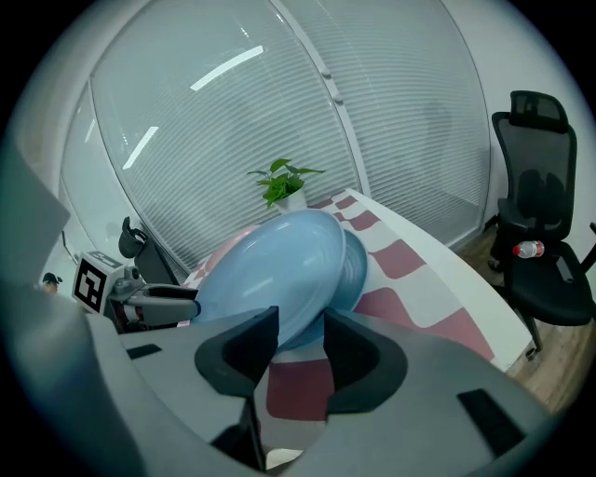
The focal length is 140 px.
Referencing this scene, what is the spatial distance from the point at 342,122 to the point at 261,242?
519 millimetres

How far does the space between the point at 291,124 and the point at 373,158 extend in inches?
13.95

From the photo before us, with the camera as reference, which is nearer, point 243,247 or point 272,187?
point 243,247

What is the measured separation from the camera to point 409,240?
203 mm

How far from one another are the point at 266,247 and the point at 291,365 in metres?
0.17

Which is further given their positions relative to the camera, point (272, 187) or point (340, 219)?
point (272, 187)

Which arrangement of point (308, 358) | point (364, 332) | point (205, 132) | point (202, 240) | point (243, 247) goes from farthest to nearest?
point (202, 240) > point (205, 132) > point (243, 247) > point (308, 358) > point (364, 332)

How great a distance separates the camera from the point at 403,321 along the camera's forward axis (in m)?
0.12

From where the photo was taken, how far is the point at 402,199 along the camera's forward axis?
1.925 ft

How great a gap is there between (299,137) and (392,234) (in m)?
0.47

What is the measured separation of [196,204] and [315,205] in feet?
1.80

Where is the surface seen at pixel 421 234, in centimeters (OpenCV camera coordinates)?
(21.1, -0.7, 20.0)

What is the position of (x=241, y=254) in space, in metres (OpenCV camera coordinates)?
(-0.103, 0.029, 0.237)

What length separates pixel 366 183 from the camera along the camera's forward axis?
1.750ft

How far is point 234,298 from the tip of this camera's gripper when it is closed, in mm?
141

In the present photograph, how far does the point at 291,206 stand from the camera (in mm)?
423

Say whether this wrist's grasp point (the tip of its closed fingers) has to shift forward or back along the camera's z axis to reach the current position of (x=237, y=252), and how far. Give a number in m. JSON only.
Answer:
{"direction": "forward", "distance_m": 0.132}

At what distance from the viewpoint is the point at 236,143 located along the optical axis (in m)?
0.46

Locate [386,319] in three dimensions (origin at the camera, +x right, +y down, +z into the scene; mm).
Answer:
(100, 93, 134)

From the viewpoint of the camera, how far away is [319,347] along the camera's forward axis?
142 millimetres

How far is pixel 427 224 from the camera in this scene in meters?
0.67

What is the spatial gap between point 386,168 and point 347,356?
67.3cm

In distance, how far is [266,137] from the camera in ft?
1.50

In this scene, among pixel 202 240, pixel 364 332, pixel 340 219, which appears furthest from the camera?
pixel 202 240

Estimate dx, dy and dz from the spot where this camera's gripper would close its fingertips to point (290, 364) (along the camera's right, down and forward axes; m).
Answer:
(-0.005, 0.099, 0.029)

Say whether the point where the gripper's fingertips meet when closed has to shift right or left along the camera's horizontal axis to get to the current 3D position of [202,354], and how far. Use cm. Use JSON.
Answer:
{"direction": "left", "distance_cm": 3.3}
